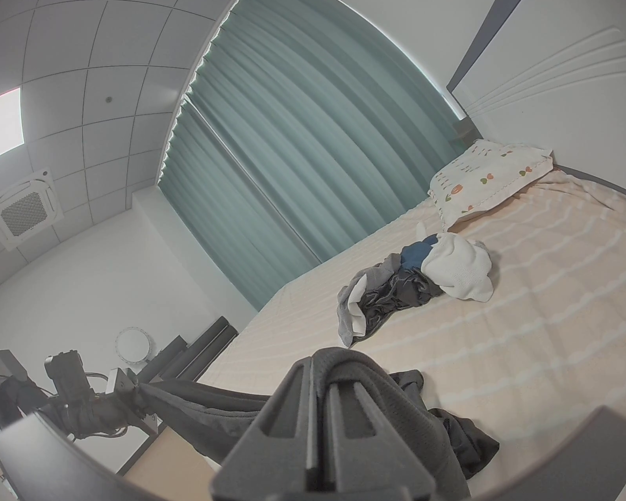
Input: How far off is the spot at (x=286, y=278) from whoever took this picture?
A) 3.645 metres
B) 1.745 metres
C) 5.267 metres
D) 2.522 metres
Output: D) 2.522 metres
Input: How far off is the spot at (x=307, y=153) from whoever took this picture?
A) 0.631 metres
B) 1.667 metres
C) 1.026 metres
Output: B) 1.667 metres
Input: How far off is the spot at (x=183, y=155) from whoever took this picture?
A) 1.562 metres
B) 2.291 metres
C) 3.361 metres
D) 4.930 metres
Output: B) 2.291 metres
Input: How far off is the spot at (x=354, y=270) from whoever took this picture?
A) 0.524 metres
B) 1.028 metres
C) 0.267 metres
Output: B) 1.028 metres
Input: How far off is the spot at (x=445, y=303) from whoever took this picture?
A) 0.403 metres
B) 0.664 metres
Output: A) 0.403 metres
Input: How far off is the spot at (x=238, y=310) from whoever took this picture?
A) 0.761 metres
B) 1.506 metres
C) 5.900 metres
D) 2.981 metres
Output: D) 2.981 metres
